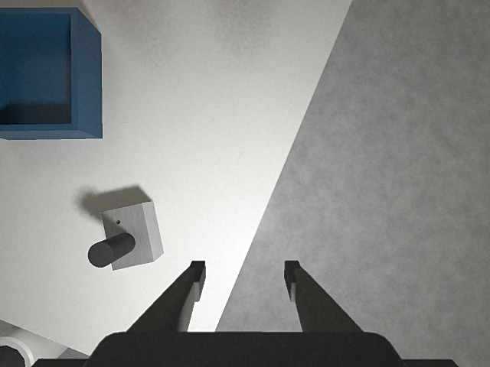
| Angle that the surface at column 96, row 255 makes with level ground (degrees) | 0 |
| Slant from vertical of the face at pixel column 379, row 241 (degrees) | 90 |
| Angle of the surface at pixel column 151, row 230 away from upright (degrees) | 0 |
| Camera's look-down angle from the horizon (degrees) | 89 |
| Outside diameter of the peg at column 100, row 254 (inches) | 1.2 |
